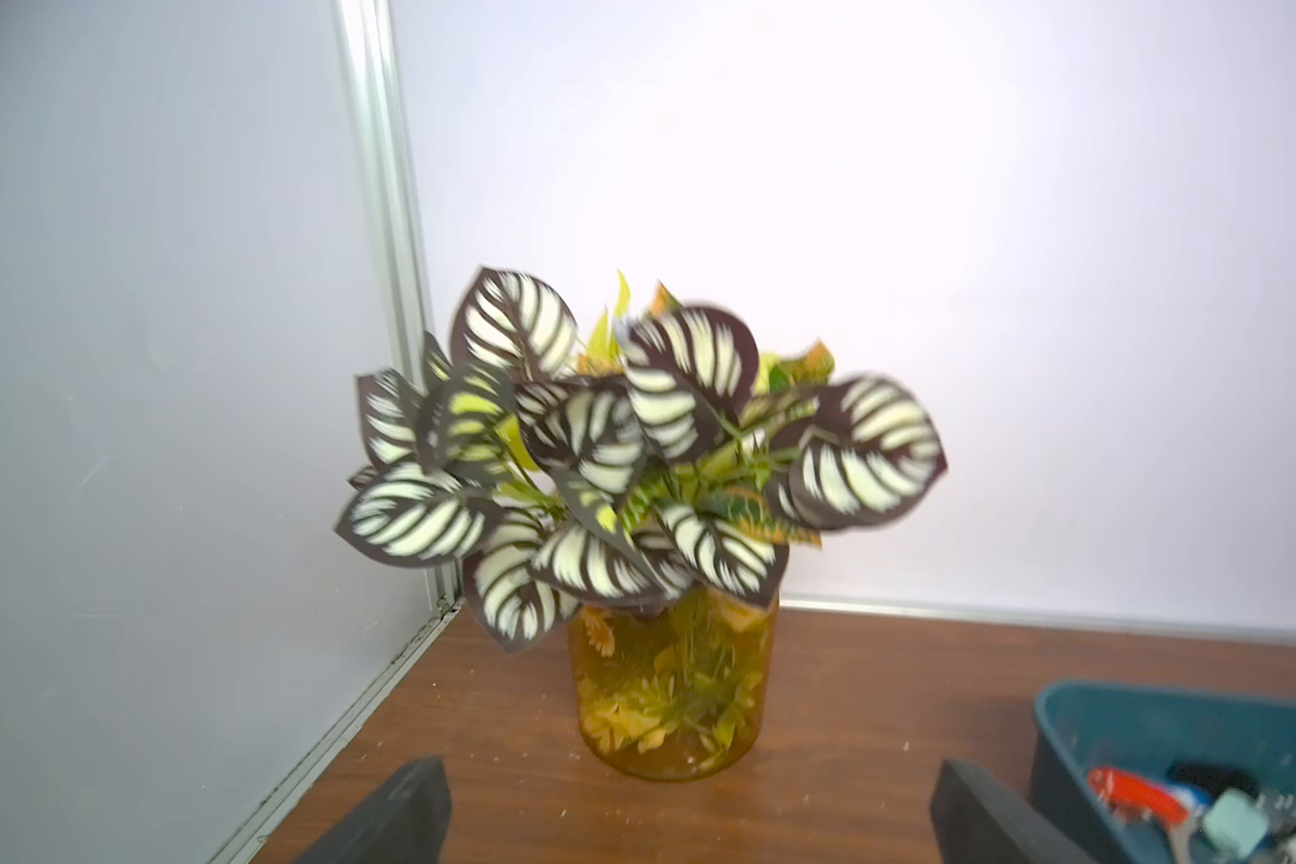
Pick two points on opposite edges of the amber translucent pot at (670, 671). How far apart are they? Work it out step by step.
Actual size ≈ 13.0 cm
Edges: (575, 684), (767, 684)
Size in pixels = 767 − 575 = 192 px
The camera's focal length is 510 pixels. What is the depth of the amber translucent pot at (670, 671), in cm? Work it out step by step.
Distance from the camera = focal length × actual size / size in pixels = 510 × 13.0 / 192 = 34.5 cm
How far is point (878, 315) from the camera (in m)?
0.473
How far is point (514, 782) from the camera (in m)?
0.336
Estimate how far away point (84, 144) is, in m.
0.255
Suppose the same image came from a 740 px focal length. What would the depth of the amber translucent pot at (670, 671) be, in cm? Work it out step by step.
Distance from the camera = focal length × actual size / size in pixels = 740 × 13.0 / 192 = 50.1 cm
